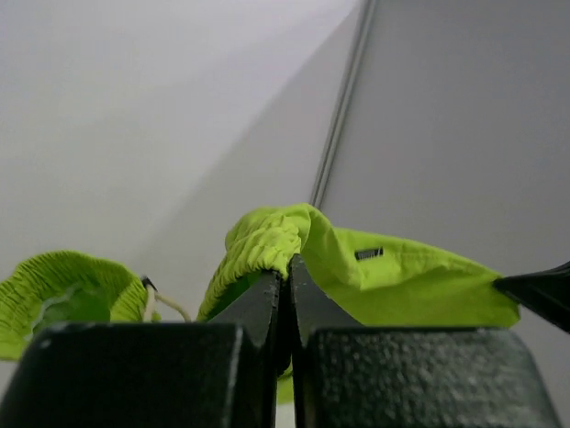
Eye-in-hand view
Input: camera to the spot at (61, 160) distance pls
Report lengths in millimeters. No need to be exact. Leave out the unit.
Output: 539
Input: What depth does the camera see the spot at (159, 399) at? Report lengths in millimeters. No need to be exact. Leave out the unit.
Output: 31
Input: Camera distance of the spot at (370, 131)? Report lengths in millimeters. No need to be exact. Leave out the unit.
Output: 931
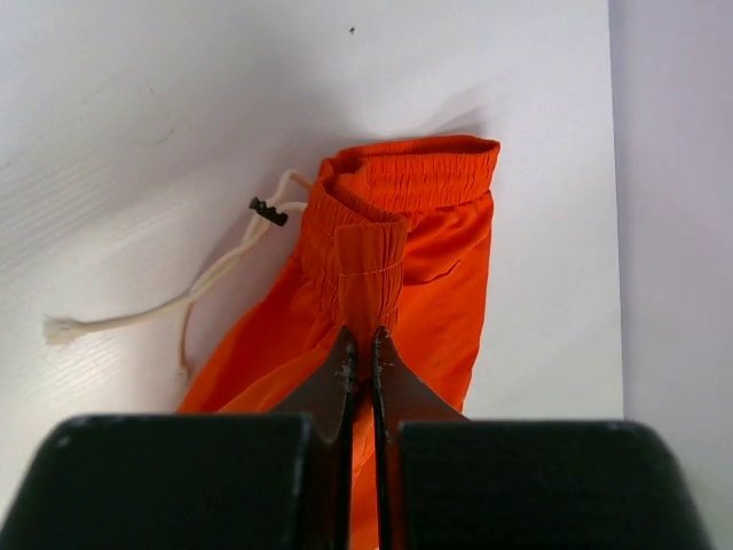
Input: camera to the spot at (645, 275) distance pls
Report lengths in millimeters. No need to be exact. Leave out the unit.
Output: 547
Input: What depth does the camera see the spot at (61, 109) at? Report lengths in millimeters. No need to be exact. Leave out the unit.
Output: 255
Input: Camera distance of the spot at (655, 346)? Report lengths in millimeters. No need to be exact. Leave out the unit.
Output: 602
